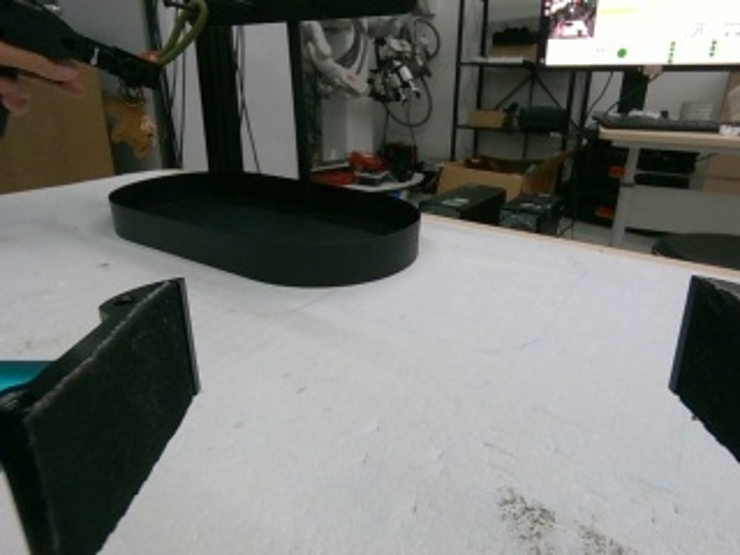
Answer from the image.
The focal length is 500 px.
Let me know the depth of the spot at column 419, row 493. In meters, please. Number only.
Answer: 0.17
How far is the spot at column 419, row 493 to the spot at column 206, row 516 (meters)? Number only.
Answer: 0.07
How far away from the viewer does the spot at column 509, row 204 sit (meters)? Number only.
Answer: 1.80
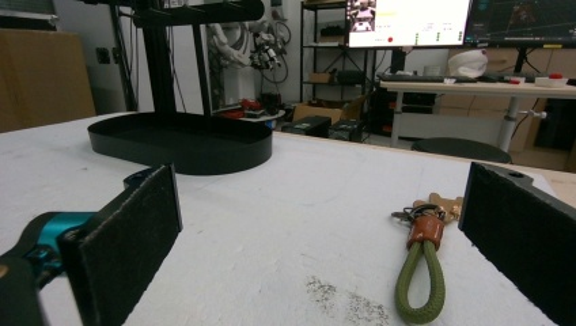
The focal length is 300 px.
Let me know the depth of the spot at column 298, row 50. In meters, please. Number only.
Answer: 3.27
How far is the spot at column 291, row 125 to the spot at column 559, row 57 (meters)? Number only.
Answer: 1.58
How far away from the viewer does the spot at column 420, row 23 sit (meters)? Number only.
Answer: 1.51
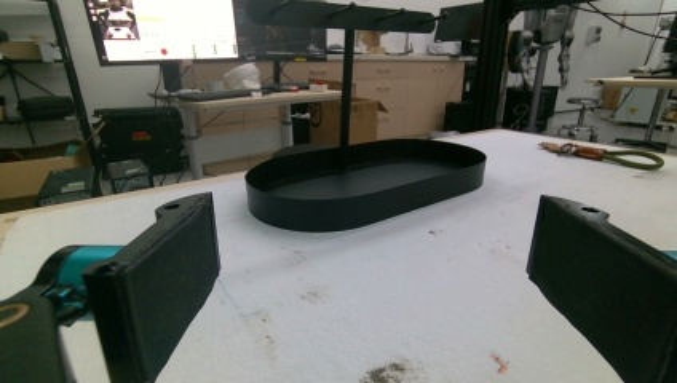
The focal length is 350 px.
Let me know the depth of the spot at column 323, row 74. In meters, please. Number only.
Answer: 2.64
How far is the spot at column 326, row 125 to the spot at column 471, row 318 (meters)? Number only.
Answer: 2.46
How far away from the viewer does the spot at column 326, row 125 sit (meters)? Number only.
Answer: 2.58
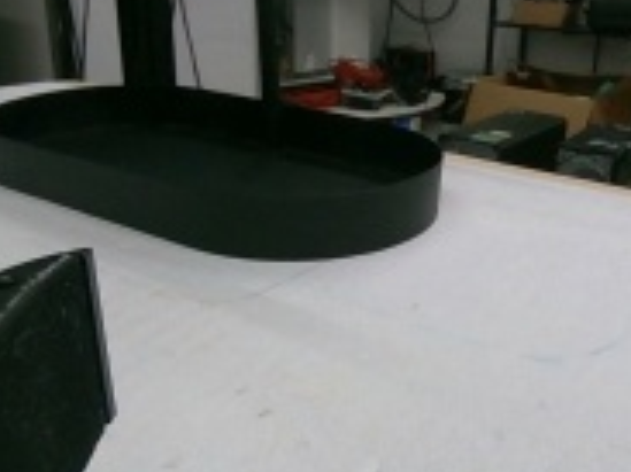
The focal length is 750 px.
Let me know the depth of the spot at column 305, row 56. In meters, please. Number only.
Answer: 3.18
How far is the spot at column 277, row 308 to the spot at column 363, row 373 (meters)? Number only.
Answer: 0.06
How far away from the viewer does the spot at column 539, row 87 sit (meters)? Number only.
Answer: 2.78
